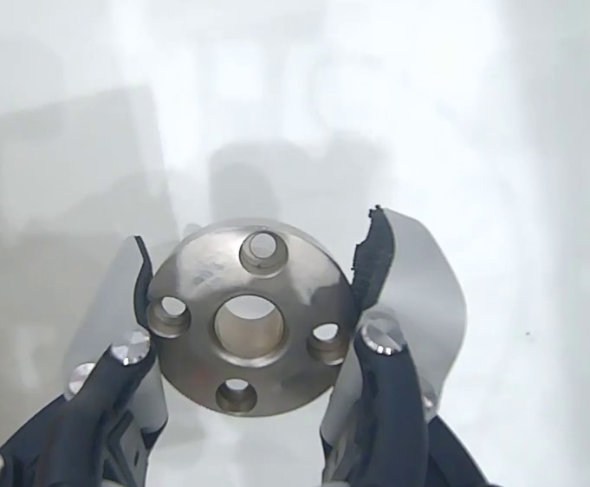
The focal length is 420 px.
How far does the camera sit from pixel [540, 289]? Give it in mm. The depth is 179mm.
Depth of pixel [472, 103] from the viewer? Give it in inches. 6.4in from the camera.
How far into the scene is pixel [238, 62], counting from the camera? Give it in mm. Depth: 156mm.
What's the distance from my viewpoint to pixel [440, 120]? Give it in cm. About 16.3cm from the camera.
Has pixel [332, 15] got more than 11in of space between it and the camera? no
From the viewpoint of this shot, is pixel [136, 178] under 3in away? no
